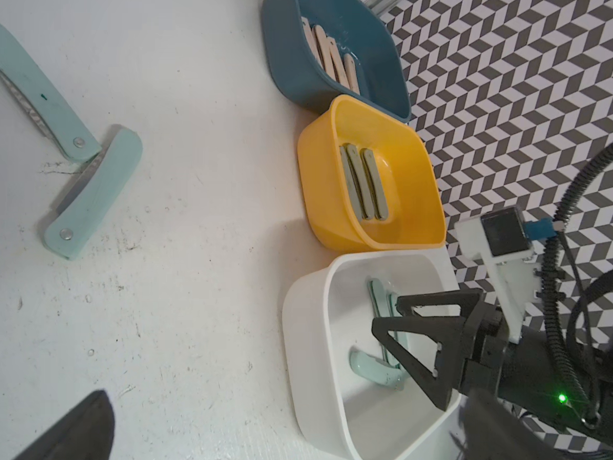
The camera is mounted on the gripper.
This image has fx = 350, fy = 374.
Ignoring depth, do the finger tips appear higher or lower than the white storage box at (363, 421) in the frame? higher
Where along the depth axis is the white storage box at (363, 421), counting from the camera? about 36.8 centimeters
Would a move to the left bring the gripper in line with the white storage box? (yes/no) no
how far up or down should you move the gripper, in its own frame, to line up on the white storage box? down 26.9 centimeters
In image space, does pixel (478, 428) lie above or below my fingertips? below
